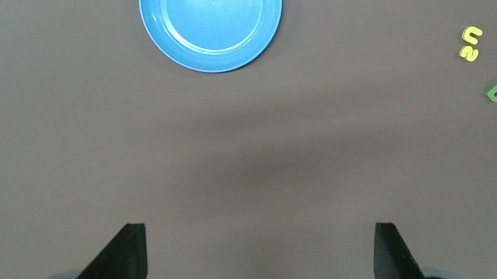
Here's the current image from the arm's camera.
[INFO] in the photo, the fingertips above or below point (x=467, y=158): Below
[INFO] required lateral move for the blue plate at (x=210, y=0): Left
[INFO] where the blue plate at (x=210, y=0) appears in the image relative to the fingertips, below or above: Above
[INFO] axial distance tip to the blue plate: 400 mm
